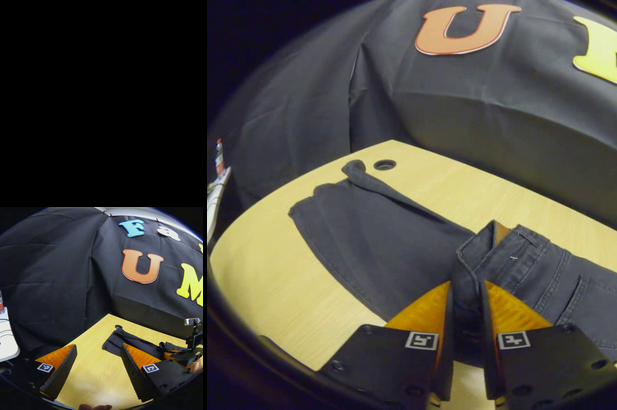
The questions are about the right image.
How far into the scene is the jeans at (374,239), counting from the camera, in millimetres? Approx. 228 mm.
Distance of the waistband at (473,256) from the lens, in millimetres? Approx. 168 mm.
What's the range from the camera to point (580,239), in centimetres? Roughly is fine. Approx. 22 cm.
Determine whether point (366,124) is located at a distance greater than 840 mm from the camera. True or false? False.
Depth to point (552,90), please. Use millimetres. Approx. 210 mm.
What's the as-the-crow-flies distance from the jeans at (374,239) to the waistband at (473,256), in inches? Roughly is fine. Approx. 5 in.
